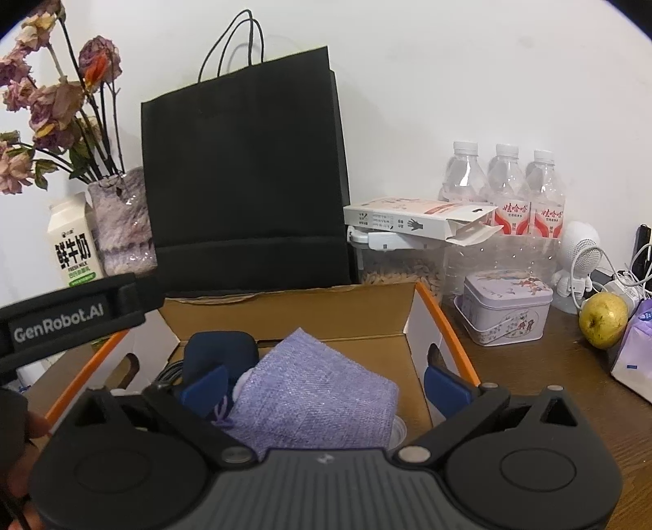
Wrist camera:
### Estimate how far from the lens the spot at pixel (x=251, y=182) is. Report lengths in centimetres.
The spot at pixel (x=251, y=182) sits about 30 centimetres away.

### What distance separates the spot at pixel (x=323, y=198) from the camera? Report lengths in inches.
About 12 inches.

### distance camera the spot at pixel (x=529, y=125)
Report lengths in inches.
It's 12 inches away.

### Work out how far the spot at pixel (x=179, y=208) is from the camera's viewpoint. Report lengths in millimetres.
Estimated at 326 millimetres.

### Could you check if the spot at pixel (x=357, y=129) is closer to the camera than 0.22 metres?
no

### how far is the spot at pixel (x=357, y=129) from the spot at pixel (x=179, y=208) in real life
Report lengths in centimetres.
I get 25 centimetres.

